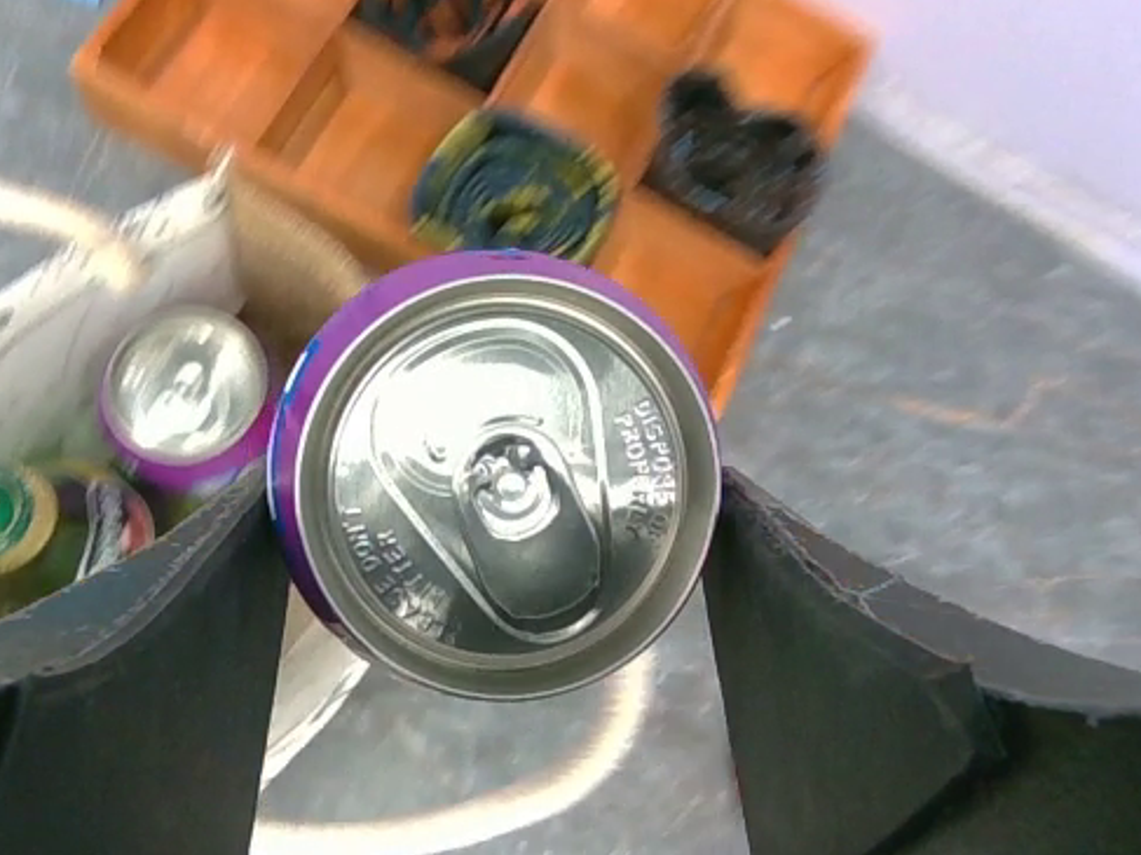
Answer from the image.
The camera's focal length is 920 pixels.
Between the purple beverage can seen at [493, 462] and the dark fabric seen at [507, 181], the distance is 0.354 meters.
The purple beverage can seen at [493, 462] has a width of 0.059 meters.
